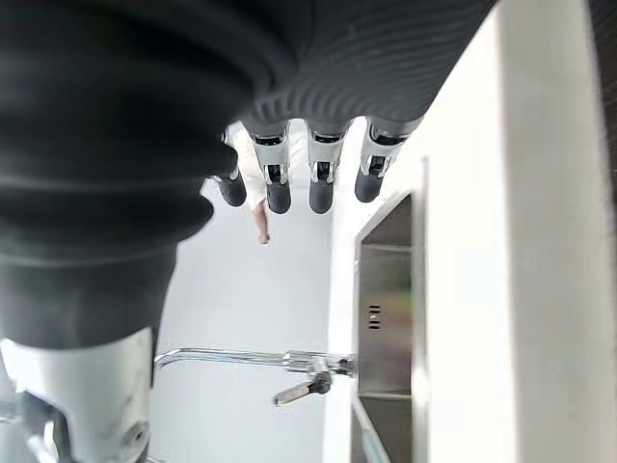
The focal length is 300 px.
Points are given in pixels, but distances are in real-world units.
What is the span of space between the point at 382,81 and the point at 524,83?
163 millimetres

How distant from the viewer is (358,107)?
0.08 metres

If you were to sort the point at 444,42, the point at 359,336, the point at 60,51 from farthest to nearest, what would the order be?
the point at 359,336, the point at 444,42, the point at 60,51

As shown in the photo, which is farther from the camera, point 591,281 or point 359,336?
point 359,336

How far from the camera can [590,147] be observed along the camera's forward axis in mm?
174

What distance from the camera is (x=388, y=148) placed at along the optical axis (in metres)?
0.14

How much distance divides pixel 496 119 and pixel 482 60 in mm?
45

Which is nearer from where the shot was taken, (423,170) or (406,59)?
(406,59)

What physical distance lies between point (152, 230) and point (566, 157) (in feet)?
0.73

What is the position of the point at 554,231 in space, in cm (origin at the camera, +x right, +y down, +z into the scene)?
(14.5, -0.8, 16.8)

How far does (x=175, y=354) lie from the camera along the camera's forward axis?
1.979 ft

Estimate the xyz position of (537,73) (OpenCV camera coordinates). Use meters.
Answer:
(0.144, -0.101, 0.177)

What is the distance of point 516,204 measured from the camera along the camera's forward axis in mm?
169

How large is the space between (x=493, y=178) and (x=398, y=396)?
459mm

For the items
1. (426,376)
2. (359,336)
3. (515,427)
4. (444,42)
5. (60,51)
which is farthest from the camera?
(359,336)

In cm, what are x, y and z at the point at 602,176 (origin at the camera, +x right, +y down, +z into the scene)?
(17.8, -4.1, 17.3)

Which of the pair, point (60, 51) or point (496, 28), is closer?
point (60, 51)

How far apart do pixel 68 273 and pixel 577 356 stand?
0.744ft

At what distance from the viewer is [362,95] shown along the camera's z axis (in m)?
0.08

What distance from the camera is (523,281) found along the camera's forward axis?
16.5 cm

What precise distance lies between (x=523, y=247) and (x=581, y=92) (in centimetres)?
10.3

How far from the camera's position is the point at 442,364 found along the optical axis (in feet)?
0.71

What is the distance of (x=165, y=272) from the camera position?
0.06 m
